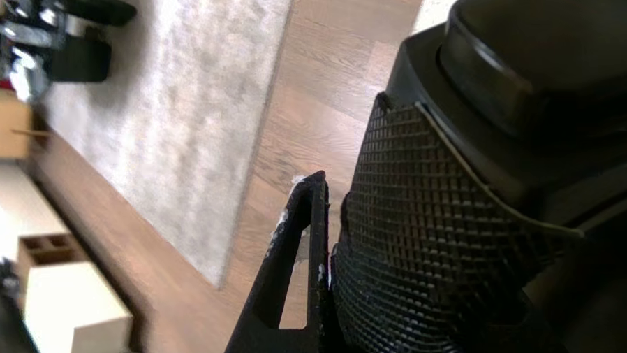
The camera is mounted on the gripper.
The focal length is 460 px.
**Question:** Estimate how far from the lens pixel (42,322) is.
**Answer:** Seen from the camera, pixel (42,322) lies at a depth of 99.4 inches.

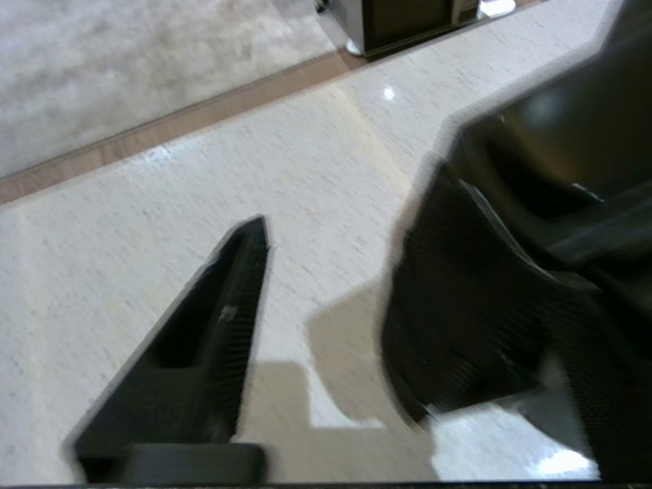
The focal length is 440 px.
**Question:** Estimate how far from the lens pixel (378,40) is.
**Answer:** Seen from the camera, pixel (378,40) lies at a depth of 62.8 inches.

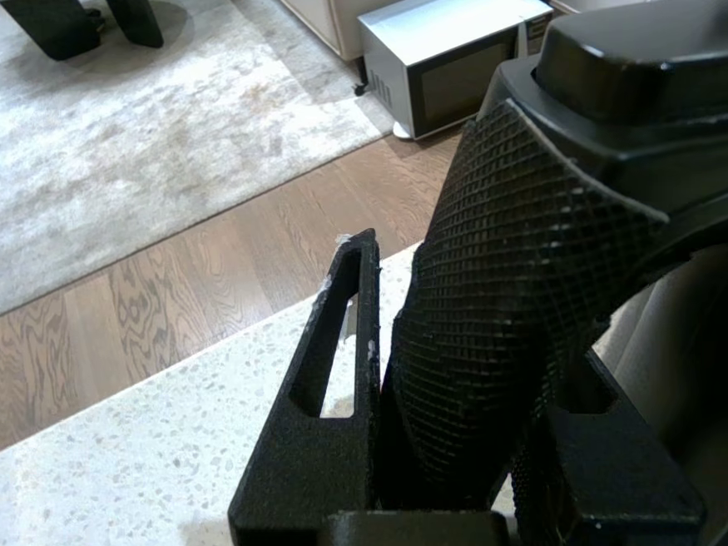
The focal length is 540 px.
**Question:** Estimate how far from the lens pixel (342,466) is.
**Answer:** Seen from the camera, pixel (342,466) lies at a depth of 3.2 inches.

